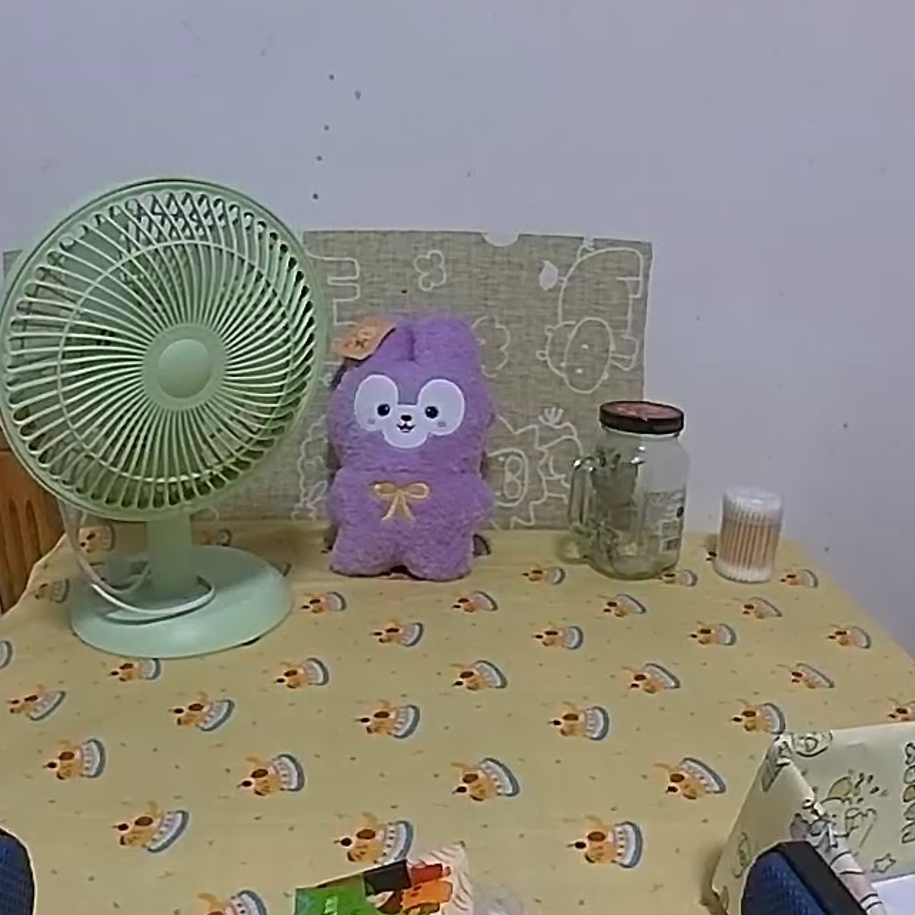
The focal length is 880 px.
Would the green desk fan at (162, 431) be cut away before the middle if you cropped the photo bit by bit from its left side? Yes.
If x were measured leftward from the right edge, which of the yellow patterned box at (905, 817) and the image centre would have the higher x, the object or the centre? The centre.
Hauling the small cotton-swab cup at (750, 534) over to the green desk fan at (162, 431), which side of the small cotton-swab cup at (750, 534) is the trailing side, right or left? Right.
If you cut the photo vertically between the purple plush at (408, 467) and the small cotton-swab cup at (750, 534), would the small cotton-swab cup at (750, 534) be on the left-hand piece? No.
